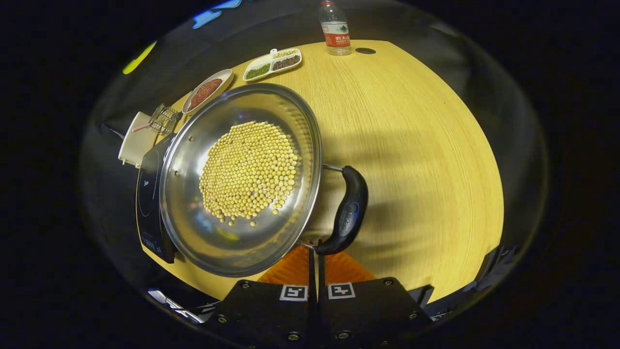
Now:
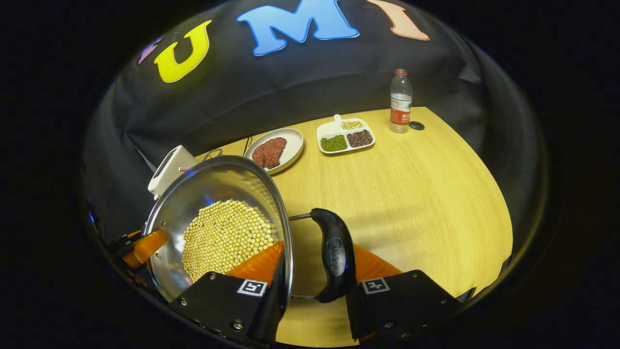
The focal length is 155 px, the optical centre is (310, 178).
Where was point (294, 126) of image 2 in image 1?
[233, 67]
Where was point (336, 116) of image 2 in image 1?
[272, 50]
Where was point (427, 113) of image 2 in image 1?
[387, 45]
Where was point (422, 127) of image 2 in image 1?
[373, 52]
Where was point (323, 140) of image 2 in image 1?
[250, 71]
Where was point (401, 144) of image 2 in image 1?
[335, 63]
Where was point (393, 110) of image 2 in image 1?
[325, 35]
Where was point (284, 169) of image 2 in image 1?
hidden
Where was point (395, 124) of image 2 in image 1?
[331, 47]
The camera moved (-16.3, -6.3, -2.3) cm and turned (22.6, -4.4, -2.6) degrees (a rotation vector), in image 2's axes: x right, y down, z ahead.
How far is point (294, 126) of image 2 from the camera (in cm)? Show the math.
Same point in image 1: (233, 67)
Lens distortion: too large to triangulate
Estimated depth ~ 57.9 cm
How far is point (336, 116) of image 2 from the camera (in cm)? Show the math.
Same point in image 1: (272, 50)
Lens distortion: too large to triangulate
Estimated depth ~ 50.4 cm
